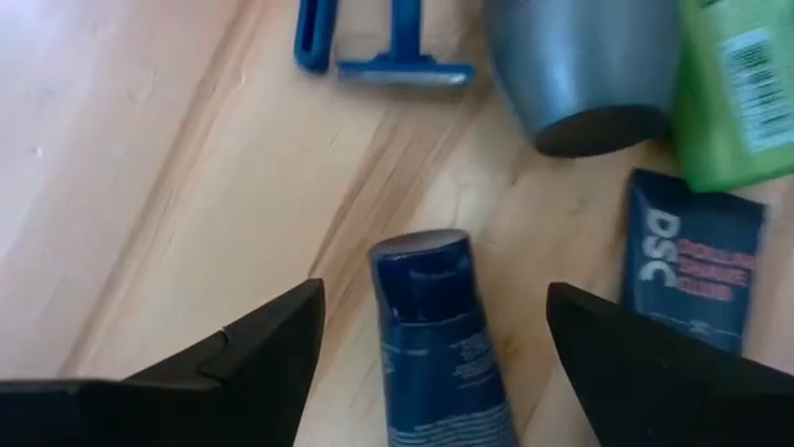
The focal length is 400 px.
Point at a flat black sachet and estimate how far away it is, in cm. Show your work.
Location: (689, 268)
Opposite edges: (625, 250), (753, 272)
Apparent span = √((753 - 625)² + (272 - 250)²) = 130 px
Actual span ≈ 4.0 cm
Depth = focal length × actual span / apparent span = 400 × 4.0 / 130 = 12.3 cm
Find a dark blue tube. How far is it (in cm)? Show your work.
Location: (437, 342)
Opposite edges: (381, 347), (491, 336)
Apparent span = √((491 - 381)² + (347 - 336)²) = 111 px
Actual span ≈ 3.1 cm
Depth = focal length × actual span / apparent span = 400 × 3.1 / 111 = 11.2 cm
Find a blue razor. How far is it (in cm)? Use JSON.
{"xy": [403, 56], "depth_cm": 11.4}
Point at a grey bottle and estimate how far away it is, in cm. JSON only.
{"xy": [577, 68], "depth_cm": 9.3}
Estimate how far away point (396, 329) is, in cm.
10.6
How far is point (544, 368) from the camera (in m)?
0.130
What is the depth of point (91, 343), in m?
0.124
